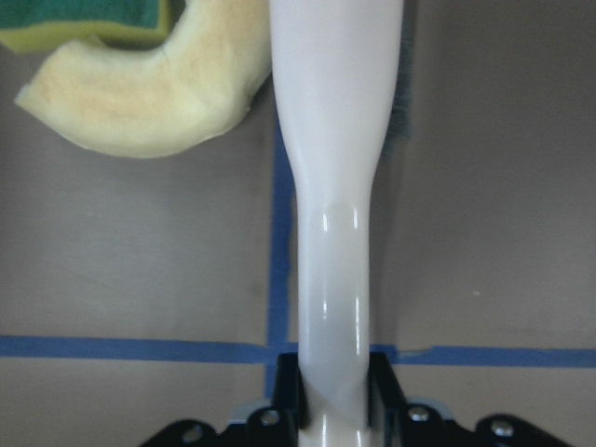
**Question:** How far is the point at 127,378 from where the picture was taken?
A: 42 mm B: 398 mm C: 89 mm D: 188 mm
**Answer:** D: 188 mm

**Question:** With the point at 110,50 as zero, what's the depth of the point at 264,309?
A: 16 mm B: 8 mm C: 31 mm
**Answer:** C: 31 mm

**Question:** Let me know the depth of the point at 453,352.
A: 99 mm B: 407 mm C: 200 mm
**Answer:** C: 200 mm

**Question:** Checking: how far is the point at 538,360 from my camera right now?
A: 444 mm B: 959 mm C: 206 mm
**Answer:** C: 206 mm

**Question:** Is the point at 176,387 less than 400 mm from the camera?
A: Yes B: No
**Answer:** A: Yes

**Question:** For this image, is the point at 495,382 less than 400 mm away from the camera?
A: Yes B: No
**Answer:** A: Yes

